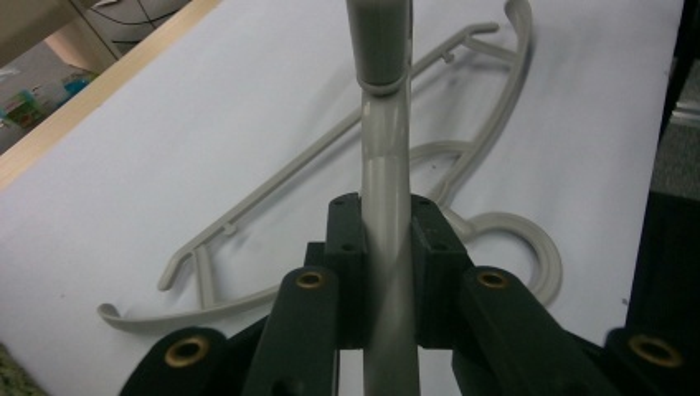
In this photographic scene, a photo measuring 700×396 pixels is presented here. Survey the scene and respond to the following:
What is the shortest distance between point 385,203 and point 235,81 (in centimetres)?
32.5

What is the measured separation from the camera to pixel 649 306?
262 millimetres

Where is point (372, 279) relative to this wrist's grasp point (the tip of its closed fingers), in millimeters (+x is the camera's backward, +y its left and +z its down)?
(24, 4, 13)

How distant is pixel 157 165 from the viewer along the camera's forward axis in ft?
1.05

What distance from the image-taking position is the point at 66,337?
0.24 meters

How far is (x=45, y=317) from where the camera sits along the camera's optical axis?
25.4 centimetres

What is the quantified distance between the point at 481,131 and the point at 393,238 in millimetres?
217

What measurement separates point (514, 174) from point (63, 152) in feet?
1.36

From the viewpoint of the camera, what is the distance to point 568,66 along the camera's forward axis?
1.001ft

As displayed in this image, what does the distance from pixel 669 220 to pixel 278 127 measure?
35.0cm

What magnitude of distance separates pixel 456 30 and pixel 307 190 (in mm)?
227

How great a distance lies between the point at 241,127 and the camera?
1.086 ft

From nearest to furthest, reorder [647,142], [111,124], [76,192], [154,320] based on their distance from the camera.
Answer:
[154,320] → [647,142] → [76,192] → [111,124]

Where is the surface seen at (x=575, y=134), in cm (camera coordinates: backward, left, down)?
(-26.6, -16.9, -4.8)

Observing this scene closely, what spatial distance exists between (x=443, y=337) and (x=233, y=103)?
1.075 ft

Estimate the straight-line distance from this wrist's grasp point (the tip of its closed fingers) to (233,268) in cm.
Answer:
17.1

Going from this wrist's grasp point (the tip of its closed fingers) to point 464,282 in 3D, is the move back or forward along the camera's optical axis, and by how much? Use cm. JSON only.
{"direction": "back", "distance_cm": 4.2}

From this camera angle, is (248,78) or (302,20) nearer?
(248,78)

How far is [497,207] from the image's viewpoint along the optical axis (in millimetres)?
244

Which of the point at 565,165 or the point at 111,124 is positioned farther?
the point at 111,124

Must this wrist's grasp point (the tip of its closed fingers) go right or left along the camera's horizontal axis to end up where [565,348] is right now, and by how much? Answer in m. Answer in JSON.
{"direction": "right", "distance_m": 0.023}

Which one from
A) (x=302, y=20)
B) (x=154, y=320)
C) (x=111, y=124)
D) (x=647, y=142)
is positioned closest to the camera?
(x=154, y=320)

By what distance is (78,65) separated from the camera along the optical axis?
158.2 cm

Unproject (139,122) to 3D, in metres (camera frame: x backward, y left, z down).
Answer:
(-0.358, 0.212, -0.076)

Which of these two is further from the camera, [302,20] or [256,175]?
[302,20]

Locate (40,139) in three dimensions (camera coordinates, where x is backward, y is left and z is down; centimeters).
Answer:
(-39.9, 34.8, -6.6)

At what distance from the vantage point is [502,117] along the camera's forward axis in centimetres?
28.5
